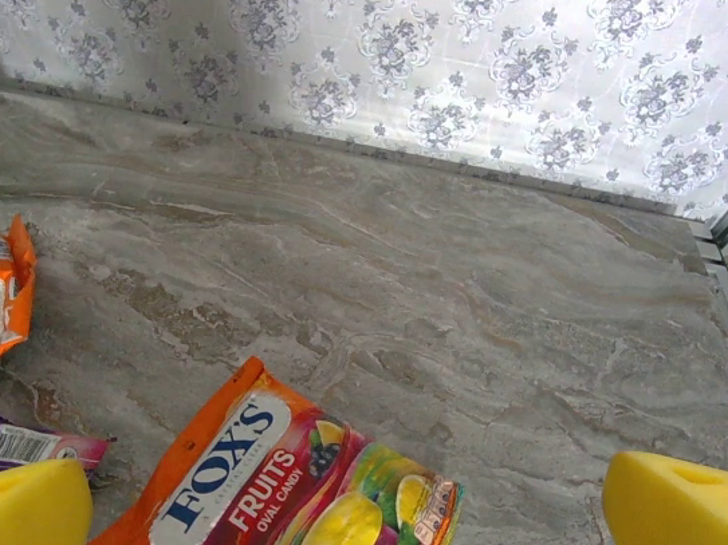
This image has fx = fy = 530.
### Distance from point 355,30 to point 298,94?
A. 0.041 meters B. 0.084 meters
B.

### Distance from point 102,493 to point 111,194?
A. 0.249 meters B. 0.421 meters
A.

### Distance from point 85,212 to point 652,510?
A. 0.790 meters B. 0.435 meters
B.

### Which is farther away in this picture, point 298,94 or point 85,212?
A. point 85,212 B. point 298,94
B.

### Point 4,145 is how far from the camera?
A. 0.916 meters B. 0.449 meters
B.

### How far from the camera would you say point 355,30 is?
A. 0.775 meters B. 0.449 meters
B.

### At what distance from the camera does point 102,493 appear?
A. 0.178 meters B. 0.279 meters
B.

